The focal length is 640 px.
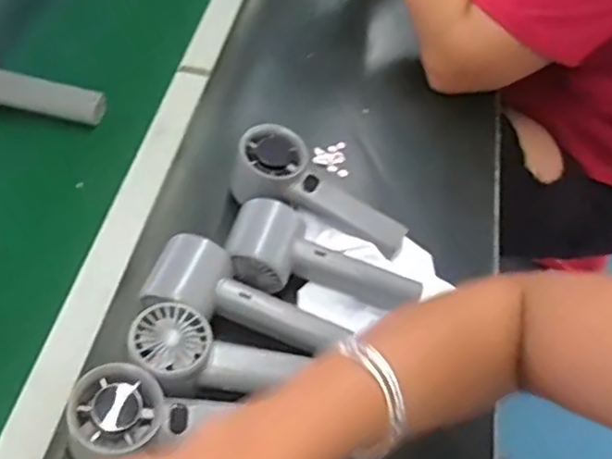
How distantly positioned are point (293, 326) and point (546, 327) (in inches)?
7.45

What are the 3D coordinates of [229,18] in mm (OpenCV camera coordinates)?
(-84, -231, 699)

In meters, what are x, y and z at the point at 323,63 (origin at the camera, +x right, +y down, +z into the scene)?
(0.020, -0.186, 0.719)

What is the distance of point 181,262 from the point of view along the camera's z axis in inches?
18.50

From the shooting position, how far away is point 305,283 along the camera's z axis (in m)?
0.519

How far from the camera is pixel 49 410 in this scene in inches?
16.82

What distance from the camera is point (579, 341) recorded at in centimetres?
32.9

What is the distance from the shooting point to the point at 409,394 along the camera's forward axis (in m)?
0.352

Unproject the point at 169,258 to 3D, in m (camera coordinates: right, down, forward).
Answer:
(-0.101, 0.022, 0.472)

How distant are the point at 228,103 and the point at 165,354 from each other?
0.336 metres

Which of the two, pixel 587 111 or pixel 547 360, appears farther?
pixel 587 111

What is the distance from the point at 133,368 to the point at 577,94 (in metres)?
0.613

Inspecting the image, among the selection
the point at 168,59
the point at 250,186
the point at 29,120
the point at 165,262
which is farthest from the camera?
the point at 168,59

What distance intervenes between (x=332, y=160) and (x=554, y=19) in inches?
9.81

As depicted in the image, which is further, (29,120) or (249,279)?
(29,120)

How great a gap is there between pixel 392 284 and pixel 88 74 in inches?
18.38

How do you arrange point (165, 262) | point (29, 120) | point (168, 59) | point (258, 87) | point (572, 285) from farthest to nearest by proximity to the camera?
point (168, 59) > point (258, 87) > point (29, 120) > point (165, 262) > point (572, 285)

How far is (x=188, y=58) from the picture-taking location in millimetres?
674

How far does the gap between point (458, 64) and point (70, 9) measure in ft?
1.465

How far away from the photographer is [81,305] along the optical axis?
0.481 meters

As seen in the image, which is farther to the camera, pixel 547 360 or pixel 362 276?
pixel 362 276

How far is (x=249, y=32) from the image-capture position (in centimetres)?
70.0

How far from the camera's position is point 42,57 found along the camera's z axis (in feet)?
2.388
